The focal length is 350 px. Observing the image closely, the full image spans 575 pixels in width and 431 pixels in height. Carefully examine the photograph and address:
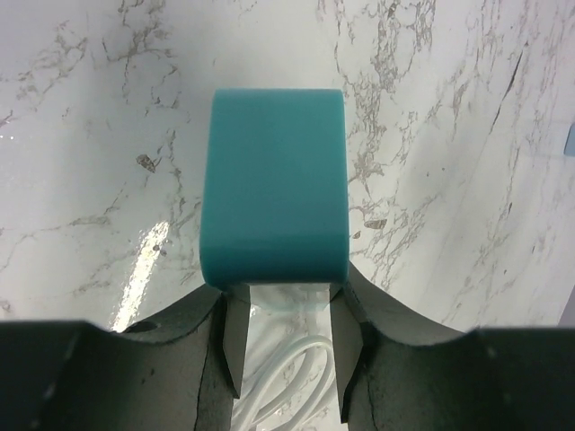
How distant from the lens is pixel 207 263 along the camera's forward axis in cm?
8.6

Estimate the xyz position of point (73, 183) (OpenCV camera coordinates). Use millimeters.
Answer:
(-100, -15, 158)

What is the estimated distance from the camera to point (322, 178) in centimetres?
9.0

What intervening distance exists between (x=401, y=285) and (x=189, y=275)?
8.17 inches

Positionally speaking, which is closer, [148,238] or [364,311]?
[364,311]

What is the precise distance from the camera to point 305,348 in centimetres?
26.4

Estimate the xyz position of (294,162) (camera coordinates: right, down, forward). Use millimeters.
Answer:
(0, -14, 91)

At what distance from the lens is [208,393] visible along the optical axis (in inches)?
2.81

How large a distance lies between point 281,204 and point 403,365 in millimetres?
49

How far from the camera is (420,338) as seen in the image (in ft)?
0.211

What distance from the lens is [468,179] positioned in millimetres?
351

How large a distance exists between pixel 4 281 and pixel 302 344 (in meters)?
0.184

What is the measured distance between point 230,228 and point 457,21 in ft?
0.966

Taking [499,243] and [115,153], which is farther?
[499,243]

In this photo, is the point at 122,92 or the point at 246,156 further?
the point at 122,92

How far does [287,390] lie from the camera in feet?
0.896

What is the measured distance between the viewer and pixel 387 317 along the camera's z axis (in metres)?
0.081

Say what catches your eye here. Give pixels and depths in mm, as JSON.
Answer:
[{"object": "teal socket strip", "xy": [275, 198], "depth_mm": 88}]
